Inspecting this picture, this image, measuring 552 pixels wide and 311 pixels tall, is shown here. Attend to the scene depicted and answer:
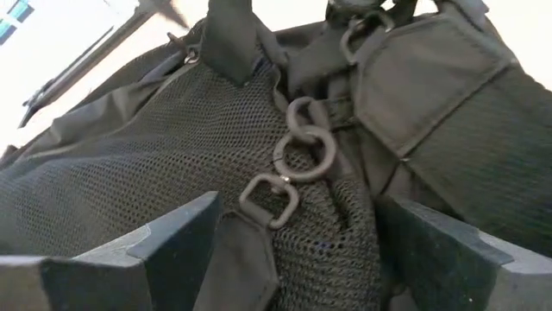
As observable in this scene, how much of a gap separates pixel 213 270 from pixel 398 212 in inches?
3.33

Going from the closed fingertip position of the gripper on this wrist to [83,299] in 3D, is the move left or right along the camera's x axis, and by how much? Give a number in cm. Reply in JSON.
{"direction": "left", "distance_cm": 3.9}

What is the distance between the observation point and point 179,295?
7.2 centimetres

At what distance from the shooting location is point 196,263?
0.082 metres

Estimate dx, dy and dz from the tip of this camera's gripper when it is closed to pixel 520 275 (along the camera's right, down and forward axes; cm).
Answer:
(3.6, 0.3, -5.7)

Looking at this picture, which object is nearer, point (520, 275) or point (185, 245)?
point (520, 275)

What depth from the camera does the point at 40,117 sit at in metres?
0.584

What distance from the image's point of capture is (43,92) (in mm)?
621

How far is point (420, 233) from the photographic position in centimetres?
8.2

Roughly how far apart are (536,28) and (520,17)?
0.012 m

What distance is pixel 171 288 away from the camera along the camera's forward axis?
68mm

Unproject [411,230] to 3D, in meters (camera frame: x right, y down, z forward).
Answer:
(0.041, 0.022, 0.086)

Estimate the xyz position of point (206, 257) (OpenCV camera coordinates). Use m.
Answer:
(-0.023, 0.032, 0.090)

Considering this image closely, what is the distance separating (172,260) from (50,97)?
73.8cm

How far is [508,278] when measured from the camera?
0.180 ft

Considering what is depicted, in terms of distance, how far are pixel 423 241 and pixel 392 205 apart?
0.019m

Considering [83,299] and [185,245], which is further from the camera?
[185,245]

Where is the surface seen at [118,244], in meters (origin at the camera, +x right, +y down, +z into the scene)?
(-0.038, 0.020, 0.065)

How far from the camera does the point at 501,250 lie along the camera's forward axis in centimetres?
6.2

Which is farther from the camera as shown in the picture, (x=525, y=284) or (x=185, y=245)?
(x=185, y=245)

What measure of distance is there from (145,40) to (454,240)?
21.82 inches

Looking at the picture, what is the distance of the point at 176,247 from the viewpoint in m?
0.070

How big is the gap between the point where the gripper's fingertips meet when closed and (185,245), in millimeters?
50
